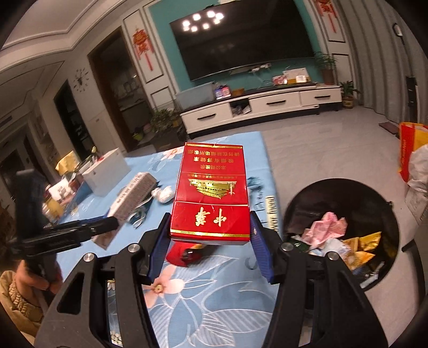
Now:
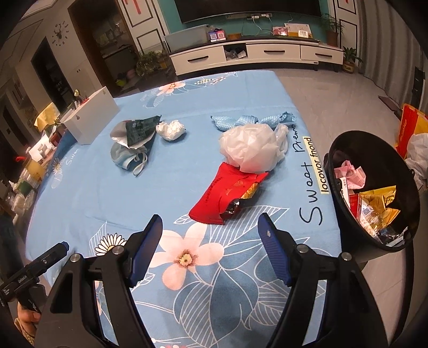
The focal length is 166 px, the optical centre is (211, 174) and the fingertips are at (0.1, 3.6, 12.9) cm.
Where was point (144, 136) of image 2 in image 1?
[144, 198]
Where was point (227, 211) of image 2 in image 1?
[185, 257]
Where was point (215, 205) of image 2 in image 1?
[177, 252]
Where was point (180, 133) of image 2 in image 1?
[170, 197]
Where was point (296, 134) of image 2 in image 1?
[260, 195]
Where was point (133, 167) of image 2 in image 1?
[133, 221]
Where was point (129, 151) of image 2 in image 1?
[132, 209]
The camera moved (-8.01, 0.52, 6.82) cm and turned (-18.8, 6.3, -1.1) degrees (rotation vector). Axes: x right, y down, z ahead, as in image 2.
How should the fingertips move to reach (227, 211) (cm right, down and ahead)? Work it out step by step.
In image 1: (185, 257)
Lens distortion: large, but it has little effect on this depth
Without the rotation = (185, 257) rotated by (18.8, -6.3, 1.1) degrees = (168, 197)
Parallax in x = 168 − 227 = -59 px
Pixels from centre = 168 − 211 = -43 px
Depth = (focal length × move right − pixels from centre × move ahead) ÷ parallax = (166 × (-8.01) − (-43) × 6.82) ÷ (-59) = (-1329.66 − (-293.26)) ÷ (-59) = -1036.4 ÷ (-59) = 17.6 cm
Right of the camera ≈ 1.7 cm
Down from the camera ≈ 4.1 cm
From the fingertips = (right, down, depth) − fingertips = (1.7, 4.1, 17.6) − (0.1, 3.6, 12.9) = (1.6, 0.5, 4.7) cm
Between the fingers? no
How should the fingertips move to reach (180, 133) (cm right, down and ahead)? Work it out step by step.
In image 1: (170, 197)
Lens distortion: small
Without the rotation = (170, 197) rotated by (18.8, -6.3, 1.1) degrees = (149, 141)
Parallax in x = 149 − 180 = -31 px
Pixels from centre = 149 − 211 = -62 px
Depth = (focal length × move right − pixels from centre × move ahead) ÷ parallax = (166 × (-8.01) − (-62) × 6.82) ÷ (-31) = (-1329.66 − (-422.84)) ÷ (-31) = -906.82 ÷ (-31) = 29.3 cm
Right of the camera ≈ -5.8 cm
Down from the camera ≈ -7.5 cm
From the fingertips = (right, down, depth) − fingertips = (-5.8, -7.5, 29.3) − (0.1, 3.6, 12.9) = (-5.9, -11.1, 16.4) cm
Between the fingers? no
